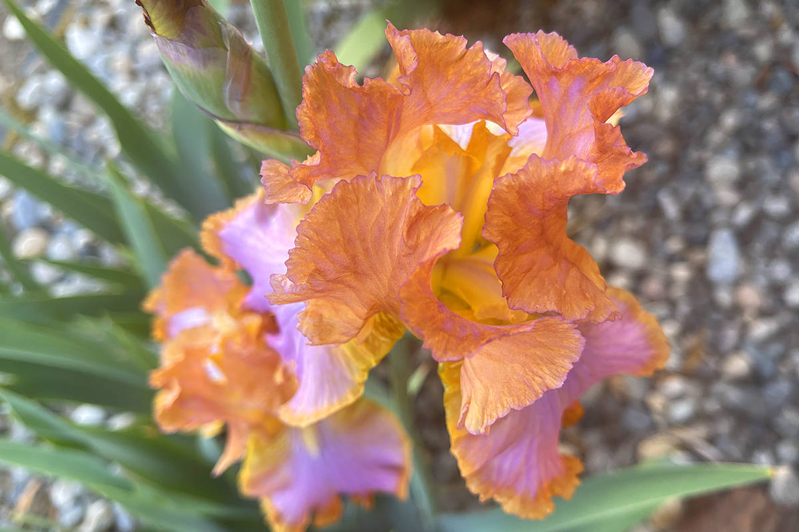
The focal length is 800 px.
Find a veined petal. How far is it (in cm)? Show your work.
Location: (394, 108)
Edges: (264, 165), (502, 62)
Size in pixels = sqrt((502 - 264)**2 + (165 - 62)**2) = 259 px
Physical size ~ 6.4 cm
Depth = focal length * physical size / size in pixels = 800 * 6.4 / 259 = 19.8 cm
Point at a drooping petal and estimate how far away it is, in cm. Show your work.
Location: (306, 362)
Edges: (234, 207), (349, 402)
Size in pixels = sqrt((349 - 234)**2 + (402 - 207)**2) = 226 px
Physical size ~ 6.7 cm
Depth = focal length * physical size / size in pixels = 800 * 6.7 / 226 = 23.7 cm
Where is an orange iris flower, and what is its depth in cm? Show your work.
Location: (457, 243)
Edges: (389, 24), (536, 515)
Size in pixels = sqrt((536 - 389)**2 + (515 - 24)**2) = 513 px
Physical size ~ 12.9 cm
Depth = focal length * physical size / size in pixels = 800 * 12.9 / 513 = 20.1 cm
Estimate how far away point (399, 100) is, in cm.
19.7
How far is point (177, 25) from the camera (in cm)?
18.9
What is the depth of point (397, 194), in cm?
19.2
